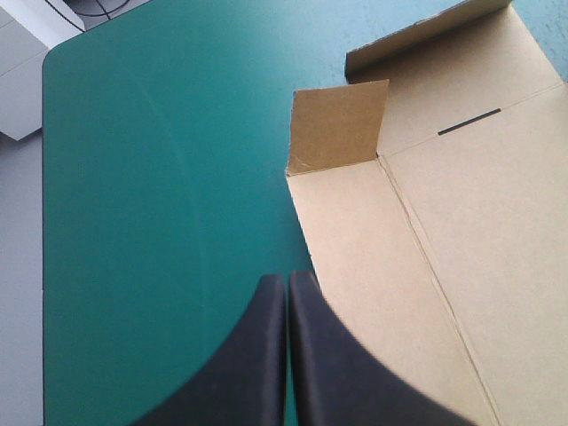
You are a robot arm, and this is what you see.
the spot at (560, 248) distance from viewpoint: 14.1 inches
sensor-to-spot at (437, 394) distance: 13.7 inches
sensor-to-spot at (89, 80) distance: 24.1 inches
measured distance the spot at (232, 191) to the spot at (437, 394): 10.6 inches
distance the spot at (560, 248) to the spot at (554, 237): 0.4 inches
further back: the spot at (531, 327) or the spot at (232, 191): the spot at (232, 191)
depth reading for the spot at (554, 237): 14.2 inches
